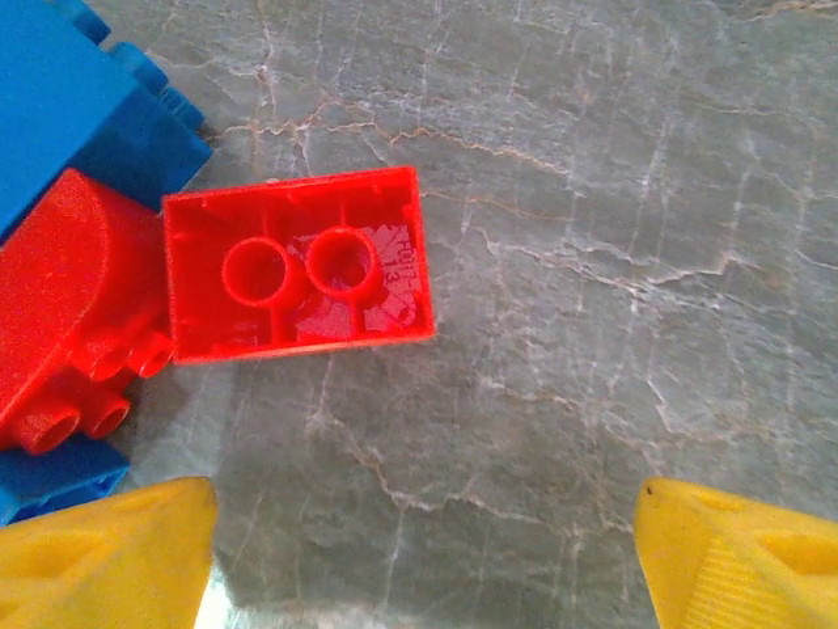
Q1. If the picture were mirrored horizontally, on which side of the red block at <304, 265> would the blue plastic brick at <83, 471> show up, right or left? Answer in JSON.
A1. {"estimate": "right"}

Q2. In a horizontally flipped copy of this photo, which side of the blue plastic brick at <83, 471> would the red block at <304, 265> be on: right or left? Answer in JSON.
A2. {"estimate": "left"}

